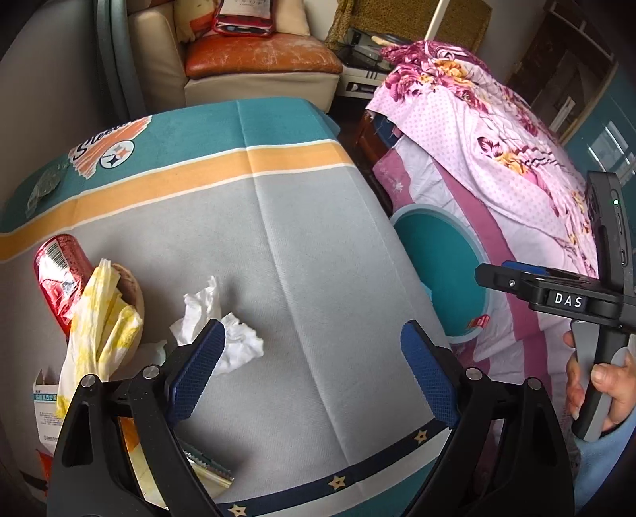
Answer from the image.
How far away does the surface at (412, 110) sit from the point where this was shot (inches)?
It's about 19.0 inches away.

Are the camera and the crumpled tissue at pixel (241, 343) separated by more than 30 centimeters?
no

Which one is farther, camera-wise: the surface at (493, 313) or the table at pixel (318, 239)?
It's the surface at (493, 313).

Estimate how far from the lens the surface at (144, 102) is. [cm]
The surface at (144, 102) sits about 60.3 centimeters away.

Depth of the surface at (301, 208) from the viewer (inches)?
Around 9.9 inches.

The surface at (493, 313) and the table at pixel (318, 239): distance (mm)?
My estimate is 441 millimeters.

